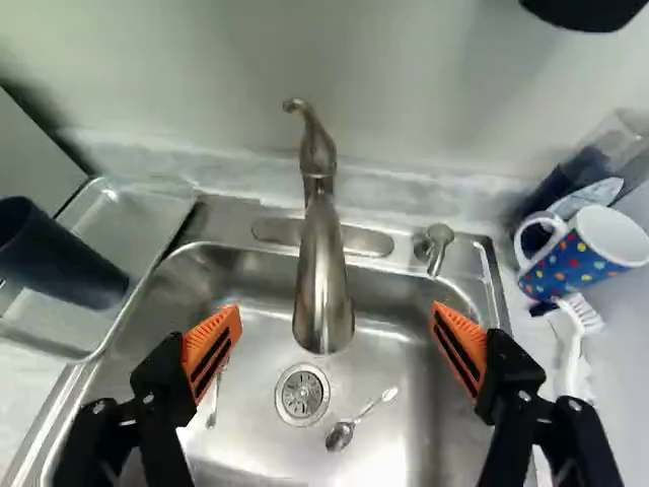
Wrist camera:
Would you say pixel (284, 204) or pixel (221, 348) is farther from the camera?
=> pixel (284, 204)
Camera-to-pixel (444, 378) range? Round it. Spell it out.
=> forty-two centimetres
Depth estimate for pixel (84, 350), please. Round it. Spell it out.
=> thirty-four centimetres
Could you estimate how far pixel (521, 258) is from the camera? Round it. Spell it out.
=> thirty-eight centimetres
